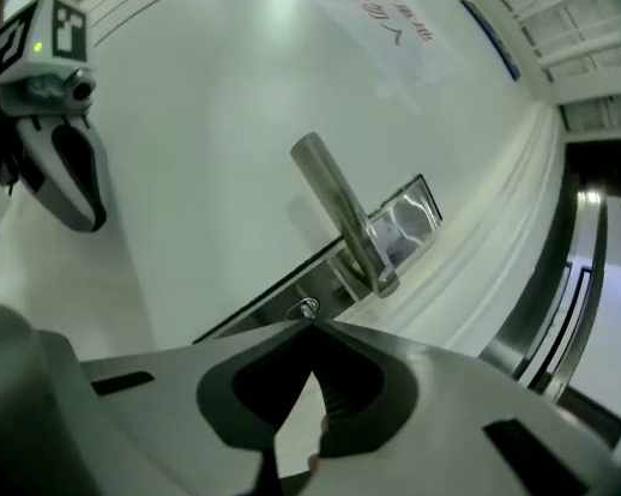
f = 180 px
### Which one is more in the foreground, the lever handle at (x=337, y=212) or the small key at (x=307, y=308)?
lever handle

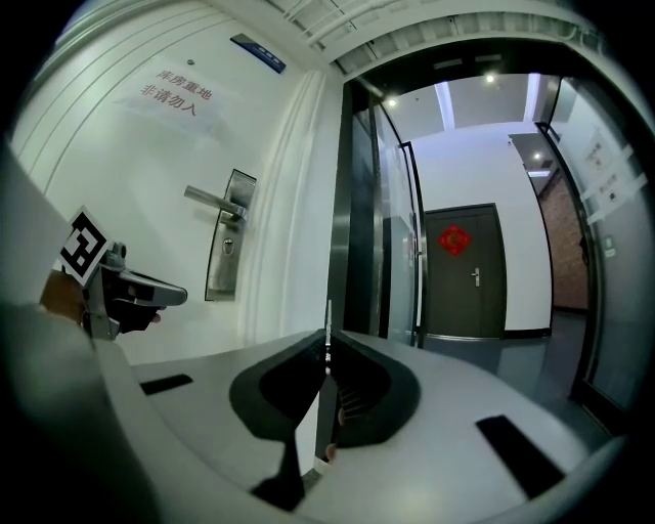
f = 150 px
### Which one is more in the foreground, the dark door at (x=457, y=271) or the bare keyhole at (x=226, y=246)?
bare keyhole

